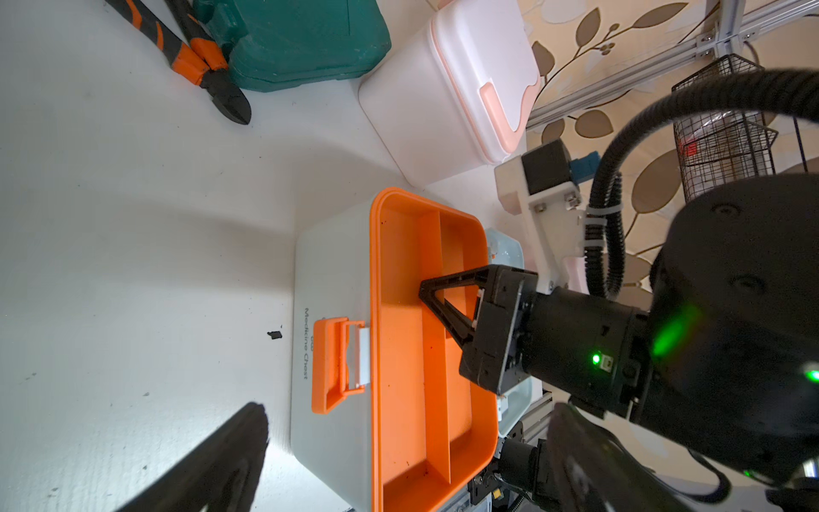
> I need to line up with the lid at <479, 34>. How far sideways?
Right by 0.070 m
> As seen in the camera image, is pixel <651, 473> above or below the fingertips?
Below
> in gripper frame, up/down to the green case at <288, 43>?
Up by 0.129 m
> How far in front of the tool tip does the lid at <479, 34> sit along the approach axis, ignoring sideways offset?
About 0.279 m
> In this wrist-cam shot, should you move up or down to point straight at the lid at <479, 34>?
Up
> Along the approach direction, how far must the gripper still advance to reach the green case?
About 0.230 m
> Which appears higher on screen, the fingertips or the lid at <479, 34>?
The lid at <479, 34>
